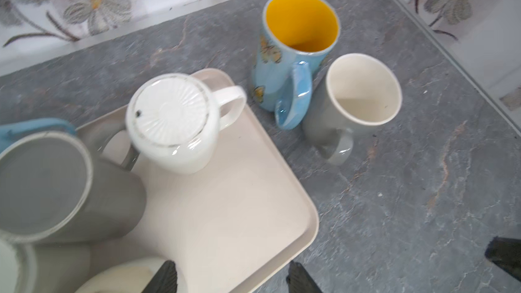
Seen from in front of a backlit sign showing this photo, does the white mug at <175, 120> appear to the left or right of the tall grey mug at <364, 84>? left
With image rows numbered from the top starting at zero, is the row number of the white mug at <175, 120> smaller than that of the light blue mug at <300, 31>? no
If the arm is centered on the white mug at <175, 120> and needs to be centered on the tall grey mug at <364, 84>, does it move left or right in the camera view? right
